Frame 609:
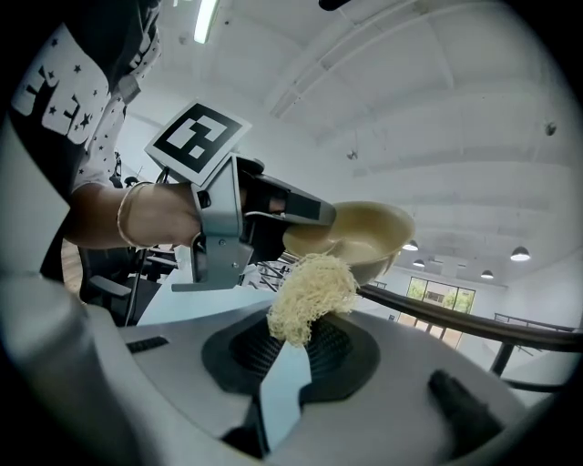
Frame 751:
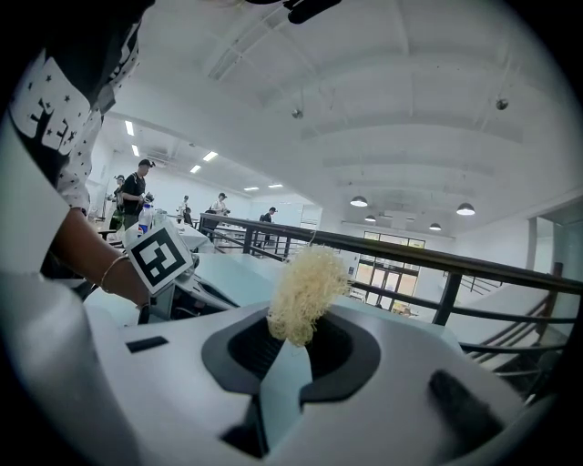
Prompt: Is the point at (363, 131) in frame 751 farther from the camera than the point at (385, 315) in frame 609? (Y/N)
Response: N

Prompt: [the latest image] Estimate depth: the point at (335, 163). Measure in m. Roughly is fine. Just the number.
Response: 4.3

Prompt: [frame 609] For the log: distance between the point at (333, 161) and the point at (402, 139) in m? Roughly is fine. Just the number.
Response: 1.7

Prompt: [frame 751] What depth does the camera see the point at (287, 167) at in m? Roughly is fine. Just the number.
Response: 3.8

